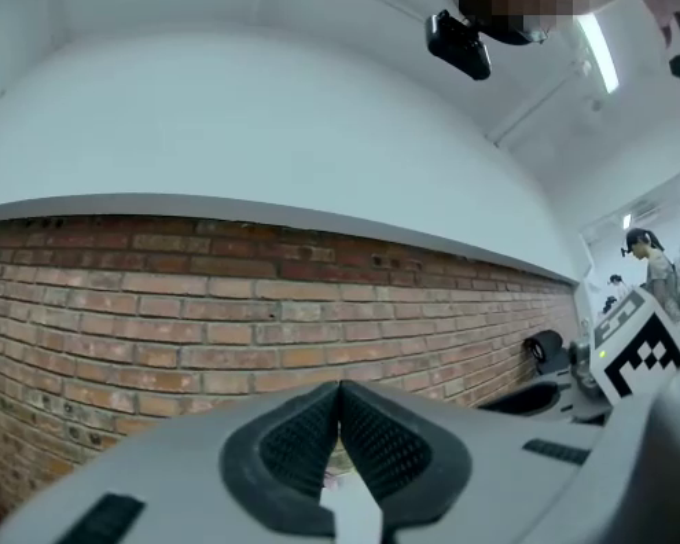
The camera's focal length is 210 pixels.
Camera-to-spot at <308, 147> range? (Unit: inches) No need to be exact. -> approximately 22 inches
Camera-to-spot at <283, 276> range? (Unit: inches) No need to be exact. -> approximately 21 inches
Camera-to-spot at <467, 131> range? (Unit: inches) No need to be exact. -> approximately 52 inches
Camera-to-spot at <235, 350> range? (Unit: inches) No need to be exact. -> approximately 17 inches
